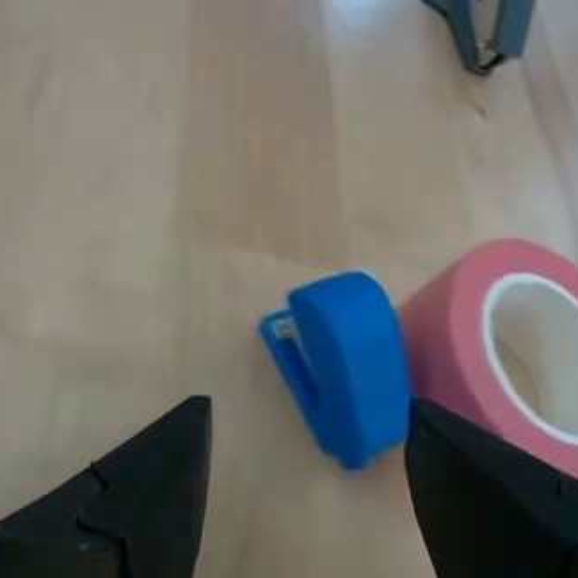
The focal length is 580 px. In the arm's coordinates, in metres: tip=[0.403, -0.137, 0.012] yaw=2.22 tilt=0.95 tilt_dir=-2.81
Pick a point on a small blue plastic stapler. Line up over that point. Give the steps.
Small blue plastic stapler: pixel (345, 367)
Spot straight below the gripper: (273, 445)
Offset right in the picture ≈ 0.005 m
Offset up in the picture ≈ 0.009 m
Picture right, in the arm's axes = (cos(yaw), sin(yaw)) = (cos(2.22), sin(2.22)) = (-0.605, 0.797)
Picture up, in the arm's axes = (-sin(yaw), cos(yaw)) = (-0.797, -0.605)
Move = offset right × picture right + offset up × picture up = 0.005 × (-0.605, 0.797) + 0.009 × (-0.797, -0.605) = (-0.010, -0.001) m
Target = tip + move = (0.403, -0.137) + (-0.010, -0.001) = (0.393, -0.138) m
Distance to move = √((-0.010)² + (-0.001)²) = 0.010 m
Lined up before the move (within 0.02 m)? 0.010 < 0.02, so yes
